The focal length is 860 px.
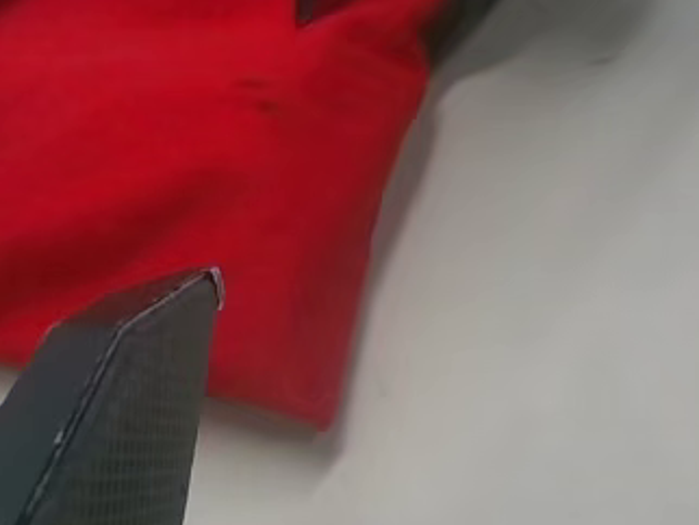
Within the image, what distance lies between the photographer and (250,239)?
184 millimetres

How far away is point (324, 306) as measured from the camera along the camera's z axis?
17.7 centimetres

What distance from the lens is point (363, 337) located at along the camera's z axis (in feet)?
0.571

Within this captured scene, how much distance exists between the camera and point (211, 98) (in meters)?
0.205

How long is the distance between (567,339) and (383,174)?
0.058 m

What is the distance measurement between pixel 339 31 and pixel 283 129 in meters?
0.033

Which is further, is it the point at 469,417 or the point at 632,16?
the point at 632,16

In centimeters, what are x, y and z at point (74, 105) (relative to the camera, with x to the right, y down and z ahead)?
(-6.6, -3.8, 20.9)

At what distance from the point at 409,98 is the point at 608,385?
8.8 centimetres

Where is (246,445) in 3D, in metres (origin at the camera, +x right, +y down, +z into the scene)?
(-0.019, 0.034, 0.164)

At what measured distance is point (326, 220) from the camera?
0.186 m

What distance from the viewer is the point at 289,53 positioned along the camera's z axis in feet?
0.701

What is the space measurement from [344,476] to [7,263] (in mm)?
85

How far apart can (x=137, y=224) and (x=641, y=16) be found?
13.9 centimetres

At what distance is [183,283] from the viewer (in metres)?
0.093

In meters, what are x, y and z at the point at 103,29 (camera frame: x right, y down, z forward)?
(-0.067, -0.063, 0.235)

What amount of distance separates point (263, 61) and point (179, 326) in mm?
139

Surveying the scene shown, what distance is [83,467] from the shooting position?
65 mm

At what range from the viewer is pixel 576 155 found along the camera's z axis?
195 millimetres
